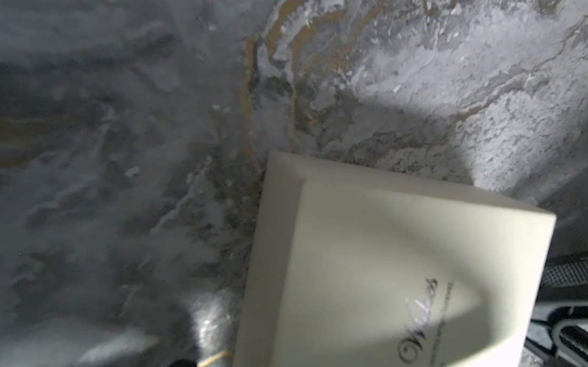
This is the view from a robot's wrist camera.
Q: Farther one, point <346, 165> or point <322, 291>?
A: point <346, 165>
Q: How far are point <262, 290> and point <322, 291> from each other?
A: 20 millimeters
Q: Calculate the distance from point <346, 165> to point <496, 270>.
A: 51 millimeters
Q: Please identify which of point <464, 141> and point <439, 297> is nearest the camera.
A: point <439, 297>
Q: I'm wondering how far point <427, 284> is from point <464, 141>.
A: 59 millimeters
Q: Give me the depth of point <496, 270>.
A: 90 millimeters
